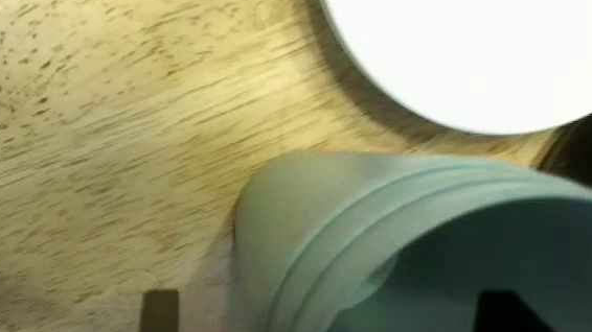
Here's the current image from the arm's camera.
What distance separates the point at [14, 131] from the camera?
26.8 centimetres
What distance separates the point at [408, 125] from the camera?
30.4 centimetres
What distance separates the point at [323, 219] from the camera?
17.2 centimetres
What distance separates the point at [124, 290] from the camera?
29.1 centimetres
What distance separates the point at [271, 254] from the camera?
19.1 centimetres
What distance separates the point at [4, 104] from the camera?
26.6 centimetres
